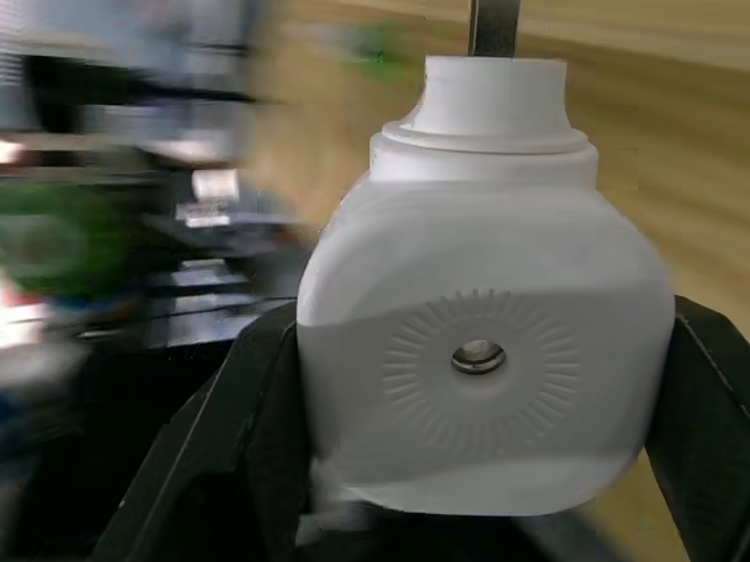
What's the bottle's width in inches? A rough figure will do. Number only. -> 2
